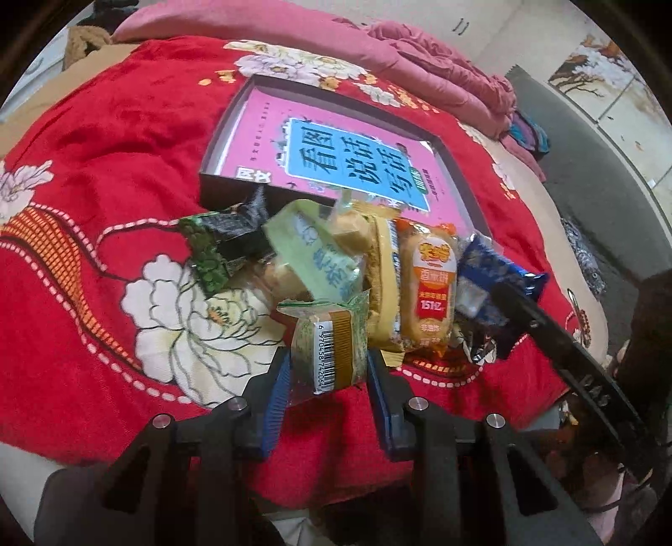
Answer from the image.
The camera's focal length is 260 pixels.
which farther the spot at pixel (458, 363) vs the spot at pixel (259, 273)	The spot at pixel (458, 363)
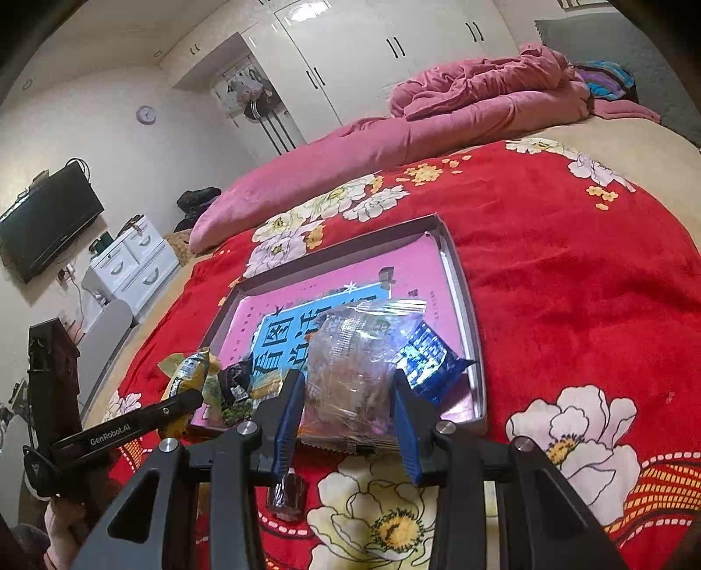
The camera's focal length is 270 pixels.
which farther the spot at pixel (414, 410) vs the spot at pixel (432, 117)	The spot at pixel (432, 117)
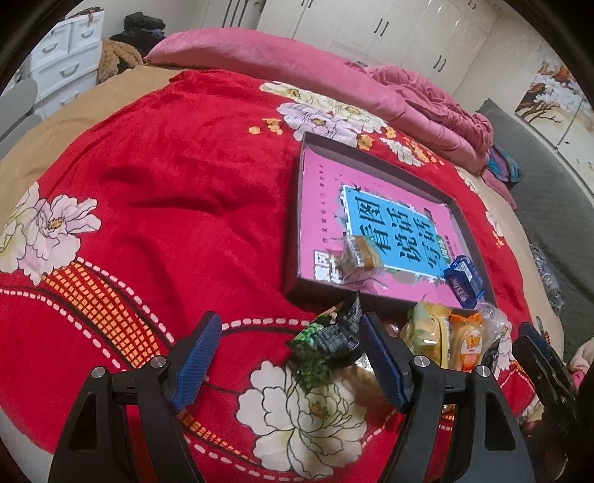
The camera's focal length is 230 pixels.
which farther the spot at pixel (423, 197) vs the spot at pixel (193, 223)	The spot at pixel (423, 197)
